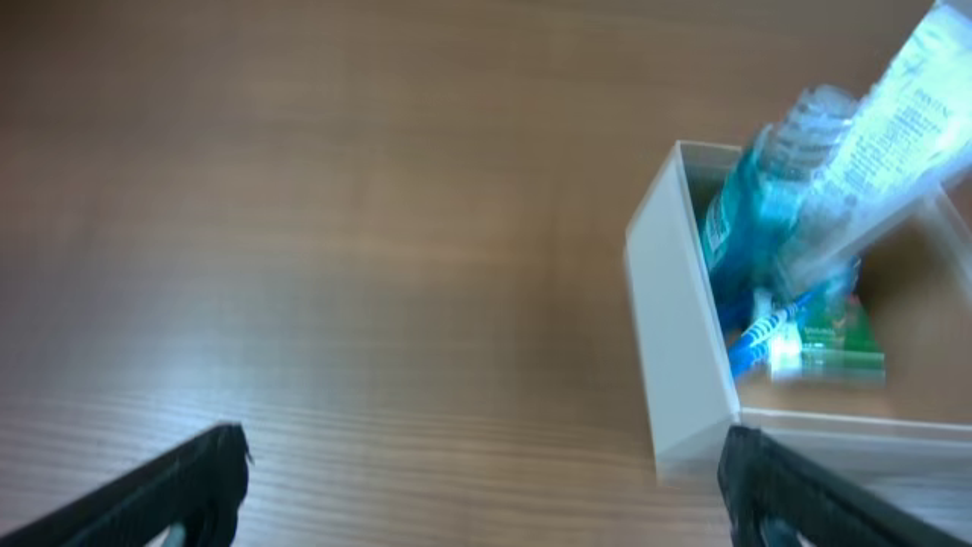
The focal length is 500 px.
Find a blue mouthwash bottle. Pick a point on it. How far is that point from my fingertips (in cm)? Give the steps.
Where the fingertips would meet: pixel (482, 449), depth ≈ 9.5 cm
Blue mouthwash bottle: pixel (747, 227), depth ≈ 29.2 cm
Ahead = object depth - fingertip depth = 29.2 - 9.5 = 19.7 cm
Right of the fingertips ≈ 15.6 cm
Down from the fingertips ≈ -6.2 cm
Distance = √(ahead² + right² + down²) = √(19.7² + 15.6² + (-6.2)²) = 25.9 cm
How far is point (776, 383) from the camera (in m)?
0.35
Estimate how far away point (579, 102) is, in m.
0.49
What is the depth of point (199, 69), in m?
0.47
